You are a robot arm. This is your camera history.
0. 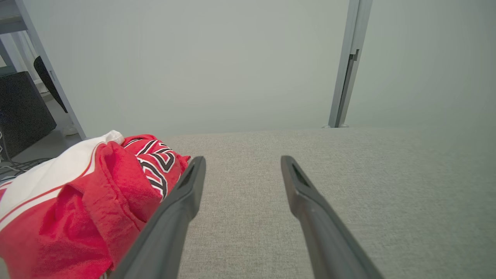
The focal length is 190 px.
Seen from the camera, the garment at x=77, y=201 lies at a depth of 157 mm.
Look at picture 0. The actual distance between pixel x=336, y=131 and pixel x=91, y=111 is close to 847 mm.
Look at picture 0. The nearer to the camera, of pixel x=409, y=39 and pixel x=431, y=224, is pixel x=431, y=224.
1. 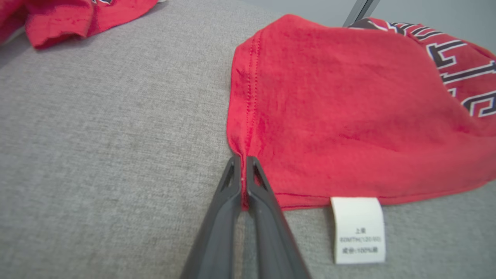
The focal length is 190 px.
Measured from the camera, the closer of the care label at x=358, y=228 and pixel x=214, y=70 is the care label at x=358, y=228.
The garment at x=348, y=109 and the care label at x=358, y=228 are 70 mm apart.
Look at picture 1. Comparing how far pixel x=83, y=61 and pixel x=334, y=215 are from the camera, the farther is pixel x=83, y=61.
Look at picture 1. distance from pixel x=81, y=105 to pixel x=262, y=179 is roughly 109 mm
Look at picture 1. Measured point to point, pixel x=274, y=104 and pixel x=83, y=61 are 132 mm apart.
